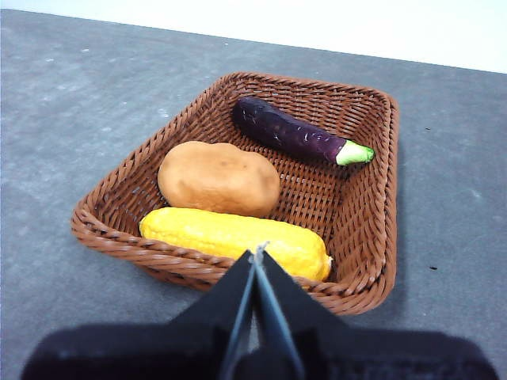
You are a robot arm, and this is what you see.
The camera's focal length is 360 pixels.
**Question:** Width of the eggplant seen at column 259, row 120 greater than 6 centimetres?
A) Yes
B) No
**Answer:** B)

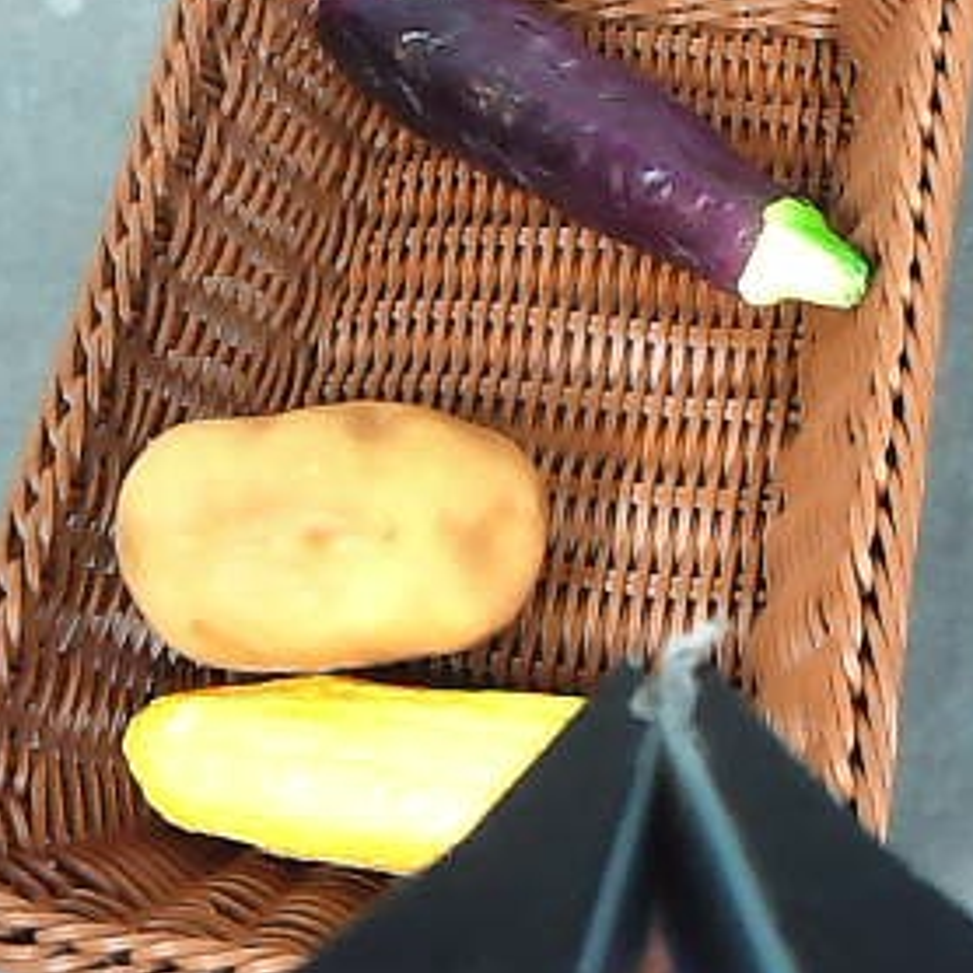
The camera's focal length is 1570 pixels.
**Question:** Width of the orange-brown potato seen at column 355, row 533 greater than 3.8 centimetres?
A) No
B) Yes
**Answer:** B)

